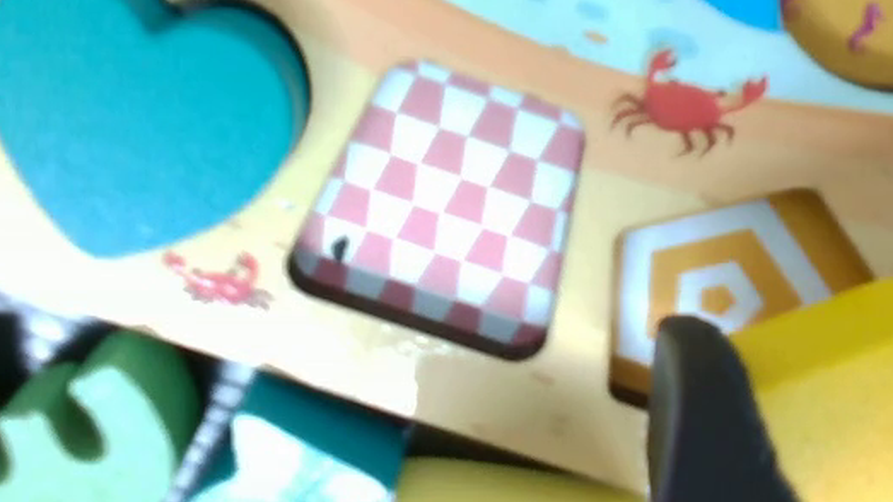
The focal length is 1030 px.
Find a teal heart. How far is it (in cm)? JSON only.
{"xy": [130, 101], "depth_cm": 10.0}
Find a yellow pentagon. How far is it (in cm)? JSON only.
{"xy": [854, 390], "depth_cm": 9.6}
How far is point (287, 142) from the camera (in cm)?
10.1
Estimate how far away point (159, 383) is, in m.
0.12
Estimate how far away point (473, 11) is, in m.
0.10
